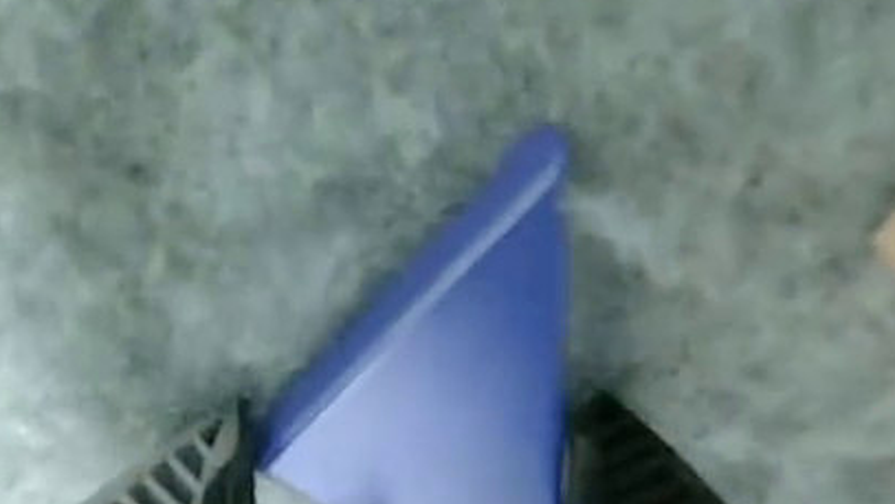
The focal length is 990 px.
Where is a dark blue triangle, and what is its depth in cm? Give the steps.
Position in the image: (462, 392)
Edge pixels: (307, 366), (567, 376)
Apparent size = sqrt((567 - 307)^2 + (376 - 366)^2) = 260 px
Real size ≈ 2.9 cm
Distance = focal length * real size / apparent size = 990 * 2.9 / 260 = 11.0 cm
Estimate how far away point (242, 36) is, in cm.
9.4
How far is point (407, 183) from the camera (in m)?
0.10
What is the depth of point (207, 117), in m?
0.10
